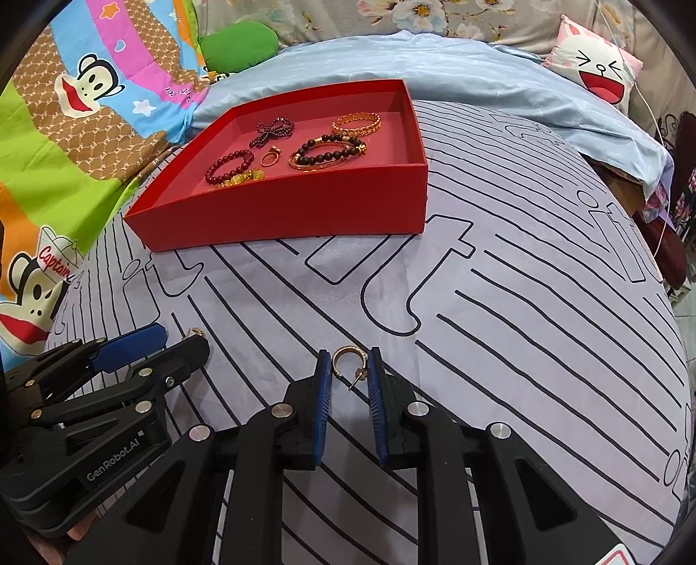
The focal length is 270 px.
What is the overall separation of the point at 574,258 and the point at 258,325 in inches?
8.28

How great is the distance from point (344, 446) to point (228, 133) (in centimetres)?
38.1

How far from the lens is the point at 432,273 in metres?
0.15

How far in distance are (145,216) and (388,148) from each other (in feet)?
0.73

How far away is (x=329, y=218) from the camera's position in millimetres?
160

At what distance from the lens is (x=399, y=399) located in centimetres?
8.5

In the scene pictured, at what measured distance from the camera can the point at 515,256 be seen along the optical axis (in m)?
0.15

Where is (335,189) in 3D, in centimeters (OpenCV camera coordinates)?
(-0.7, -5.1, 14.1)

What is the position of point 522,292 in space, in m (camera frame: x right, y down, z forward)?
(0.099, 0.005, 0.131)

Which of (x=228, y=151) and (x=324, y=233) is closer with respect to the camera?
(x=324, y=233)

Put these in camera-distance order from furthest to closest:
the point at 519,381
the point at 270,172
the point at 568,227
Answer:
the point at 270,172
the point at 568,227
the point at 519,381

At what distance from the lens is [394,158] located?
224 mm

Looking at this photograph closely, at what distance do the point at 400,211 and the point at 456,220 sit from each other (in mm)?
47

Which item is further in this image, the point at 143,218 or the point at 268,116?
the point at 268,116

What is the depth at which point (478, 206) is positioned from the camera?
175 mm

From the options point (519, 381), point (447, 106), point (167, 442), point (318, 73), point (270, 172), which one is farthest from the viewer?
point (318, 73)

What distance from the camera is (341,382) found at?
0.402ft

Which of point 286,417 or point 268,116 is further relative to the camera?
point 268,116

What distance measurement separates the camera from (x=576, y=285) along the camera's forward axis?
0.12m

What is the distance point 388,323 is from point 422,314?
0.061 feet

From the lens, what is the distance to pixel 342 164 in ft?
0.75

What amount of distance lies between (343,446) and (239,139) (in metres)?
0.39

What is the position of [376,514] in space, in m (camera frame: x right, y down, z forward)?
(0.012, 0.098, 0.083)
